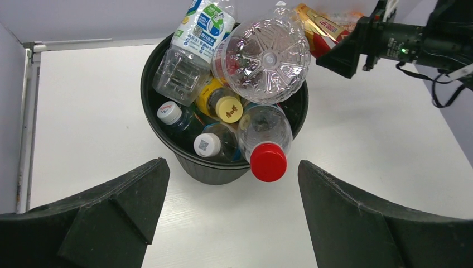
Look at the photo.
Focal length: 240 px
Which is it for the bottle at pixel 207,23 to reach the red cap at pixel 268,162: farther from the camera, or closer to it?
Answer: closer
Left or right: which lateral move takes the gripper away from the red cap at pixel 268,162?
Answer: left
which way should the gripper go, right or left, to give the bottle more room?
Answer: right
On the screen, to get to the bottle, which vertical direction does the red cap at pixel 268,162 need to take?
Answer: up
